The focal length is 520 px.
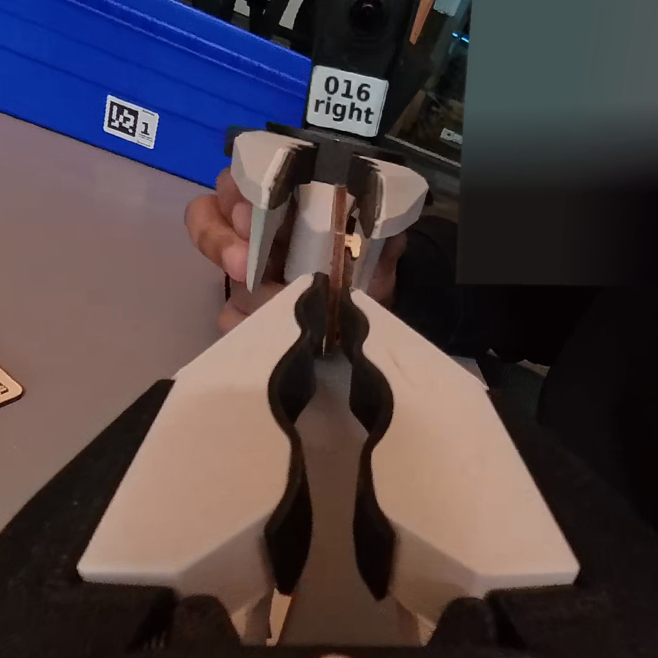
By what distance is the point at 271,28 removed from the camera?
1461 mm

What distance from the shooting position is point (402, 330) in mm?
110

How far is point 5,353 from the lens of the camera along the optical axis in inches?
9.33

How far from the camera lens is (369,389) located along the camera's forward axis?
0.104 m

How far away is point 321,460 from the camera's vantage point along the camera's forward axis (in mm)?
255

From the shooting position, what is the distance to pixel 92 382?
0.242 meters

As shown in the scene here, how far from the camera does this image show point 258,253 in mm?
190
